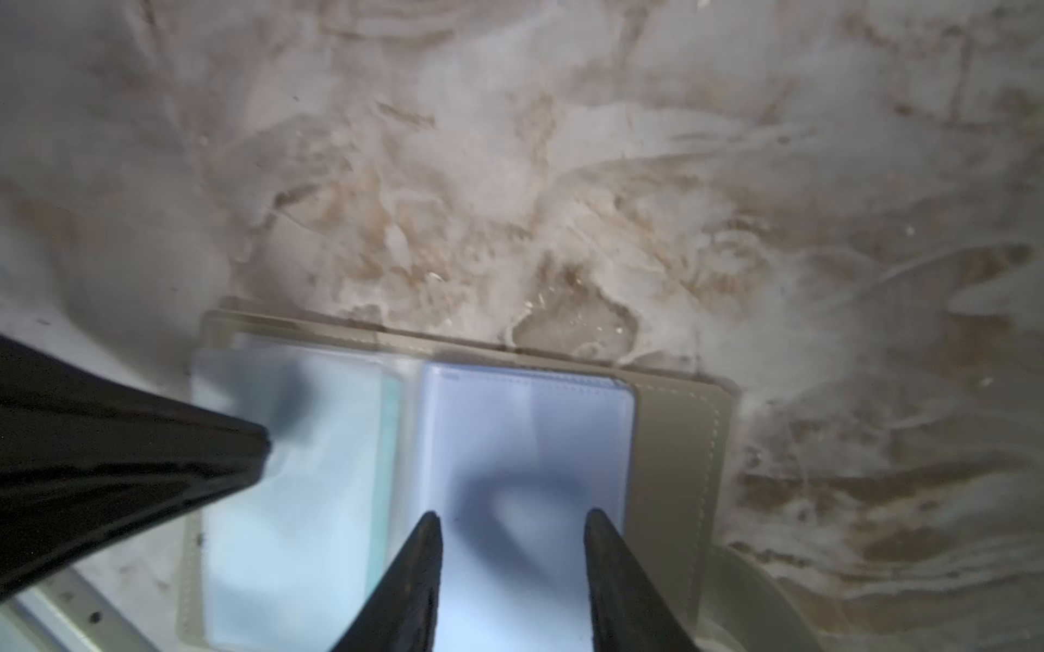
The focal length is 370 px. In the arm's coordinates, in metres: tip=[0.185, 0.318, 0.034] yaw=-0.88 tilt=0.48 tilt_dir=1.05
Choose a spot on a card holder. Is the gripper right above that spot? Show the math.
Card holder: at (672, 452)
Where the gripper would land: (516, 512)
Gap right in the image ~ 0.043 m
Gap up in the image ~ 0.016 m
Image right, in the arm's axes = (cos(yaw), sin(yaw)) = (cos(-0.88), sin(-0.88)) = (0.637, -0.771)
Image up, in the arm's axes = (-sin(yaw), cos(yaw)) = (0.771, 0.637)
Move = gap right * image right + gap up * image up = 0.043 * (0.637, -0.771) + 0.016 * (0.771, 0.637) = (0.040, -0.023) m
Target = tip + move = (0.185, 0.318) + (0.040, -0.023) = (0.225, 0.295) m
Length of the move = sqrt(0.040**2 + (-0.023)**2) = 0.046 m
Lined up (within 0.02 m)? 0.046 >= 0.02, so no
